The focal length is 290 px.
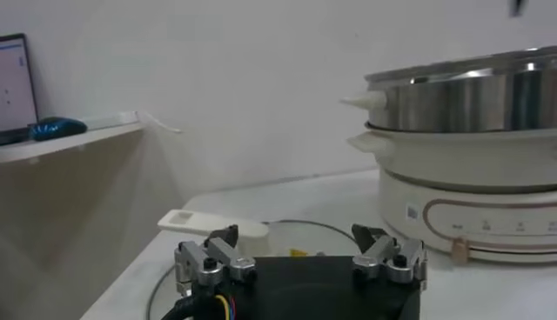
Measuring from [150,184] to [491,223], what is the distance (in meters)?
0.76

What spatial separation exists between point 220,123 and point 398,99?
49.3 centimetres

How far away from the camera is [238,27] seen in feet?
2.22

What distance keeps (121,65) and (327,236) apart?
65.7 centimetres

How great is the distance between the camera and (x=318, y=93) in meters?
0.70

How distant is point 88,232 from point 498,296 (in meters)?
0.96

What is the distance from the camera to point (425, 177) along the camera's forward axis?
0.34 meters

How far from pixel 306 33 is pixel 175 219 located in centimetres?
52.0

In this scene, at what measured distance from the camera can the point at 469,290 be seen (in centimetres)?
29.2

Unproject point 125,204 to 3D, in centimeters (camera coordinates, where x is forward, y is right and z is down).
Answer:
(80.2, -43.9, 11.8)

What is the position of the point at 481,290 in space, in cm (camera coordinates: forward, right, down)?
(29.1, 20.6, 13.1)

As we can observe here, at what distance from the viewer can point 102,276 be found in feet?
2.83

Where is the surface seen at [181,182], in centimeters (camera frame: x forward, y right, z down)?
(77.8, -27.2, 5.3)

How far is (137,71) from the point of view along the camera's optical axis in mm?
717

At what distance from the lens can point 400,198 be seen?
0.37 metres

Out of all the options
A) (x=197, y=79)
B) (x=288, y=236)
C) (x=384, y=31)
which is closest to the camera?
(x=288, y=236)

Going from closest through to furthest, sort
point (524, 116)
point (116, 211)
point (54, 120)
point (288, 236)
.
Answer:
point (524, 116) < point (288, 236) < point (54, 120) < point (116, 211)

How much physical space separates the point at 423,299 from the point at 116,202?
79.9 centimetres

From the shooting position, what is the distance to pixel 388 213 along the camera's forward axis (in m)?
0.41

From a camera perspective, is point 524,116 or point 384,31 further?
point 384,31

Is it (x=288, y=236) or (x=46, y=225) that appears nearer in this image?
(x=288, y=236)

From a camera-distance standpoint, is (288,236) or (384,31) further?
(384,31)

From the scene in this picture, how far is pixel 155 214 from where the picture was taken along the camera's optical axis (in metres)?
0.81
